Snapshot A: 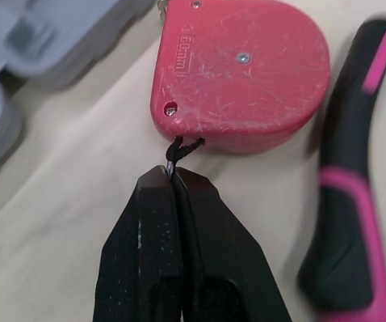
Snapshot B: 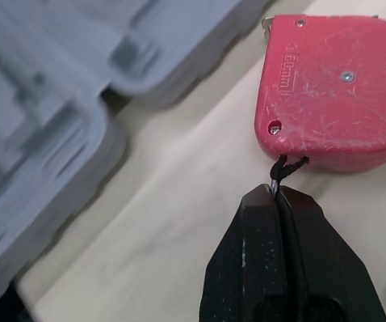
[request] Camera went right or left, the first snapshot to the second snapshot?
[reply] left
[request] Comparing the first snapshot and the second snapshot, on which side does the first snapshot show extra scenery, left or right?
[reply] right
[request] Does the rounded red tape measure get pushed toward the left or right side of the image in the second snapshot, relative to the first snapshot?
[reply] right
